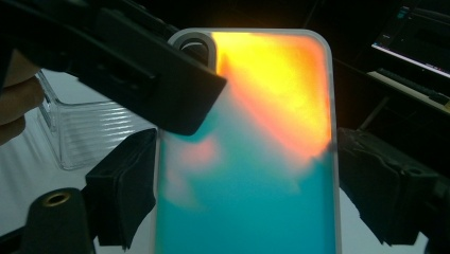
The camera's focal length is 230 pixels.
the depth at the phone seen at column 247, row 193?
85 millimeters
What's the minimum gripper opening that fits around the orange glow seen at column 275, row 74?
36 millimeters
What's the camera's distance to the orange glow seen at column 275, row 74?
88 millimeters
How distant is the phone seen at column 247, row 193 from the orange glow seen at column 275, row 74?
46 millimeters
